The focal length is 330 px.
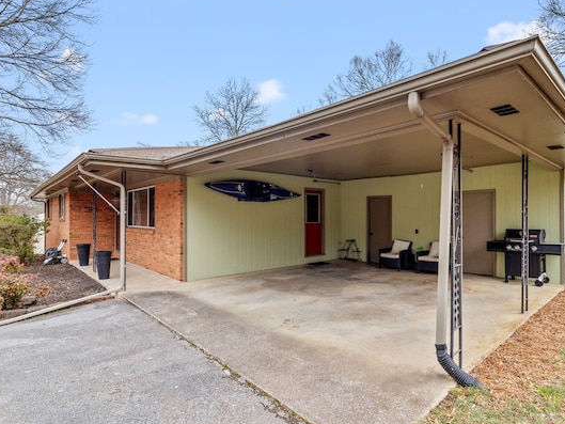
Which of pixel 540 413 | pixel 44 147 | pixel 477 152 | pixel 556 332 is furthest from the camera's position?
pixel 44 147

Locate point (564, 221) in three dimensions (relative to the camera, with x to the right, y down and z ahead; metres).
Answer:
(5.33, 0.18, 6.06)

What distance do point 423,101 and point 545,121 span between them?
1429 mm

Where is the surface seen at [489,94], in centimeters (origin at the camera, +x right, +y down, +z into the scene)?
(156, -88, 245)

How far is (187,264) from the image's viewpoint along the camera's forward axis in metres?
6.86

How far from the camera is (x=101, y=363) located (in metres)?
3.23

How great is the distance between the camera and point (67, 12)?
1008 centimetres

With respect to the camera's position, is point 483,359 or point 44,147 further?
point 44,147

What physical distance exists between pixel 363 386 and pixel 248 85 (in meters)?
21.6

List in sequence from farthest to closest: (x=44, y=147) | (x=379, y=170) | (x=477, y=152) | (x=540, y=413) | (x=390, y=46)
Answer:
(x=390, y=46) → (x=44, y=147) → (x=379, y=170) → (x=477, y=152) → (x=540, y=413)

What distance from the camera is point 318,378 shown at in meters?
2.73

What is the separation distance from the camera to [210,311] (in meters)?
4.78

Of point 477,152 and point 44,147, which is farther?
point 44,147

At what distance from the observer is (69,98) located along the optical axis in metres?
11.6

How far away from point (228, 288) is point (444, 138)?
15.4ft

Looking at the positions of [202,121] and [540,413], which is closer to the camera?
[540,413]

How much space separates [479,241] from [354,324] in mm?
4728

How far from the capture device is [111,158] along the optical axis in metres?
5.80

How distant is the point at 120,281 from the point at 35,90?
8.24 m

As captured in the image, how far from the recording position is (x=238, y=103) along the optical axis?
21.7m

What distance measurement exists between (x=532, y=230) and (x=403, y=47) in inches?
516

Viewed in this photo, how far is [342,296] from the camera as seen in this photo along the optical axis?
5.58 metres

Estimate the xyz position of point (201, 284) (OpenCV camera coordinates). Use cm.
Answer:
(-157, 142, 660)
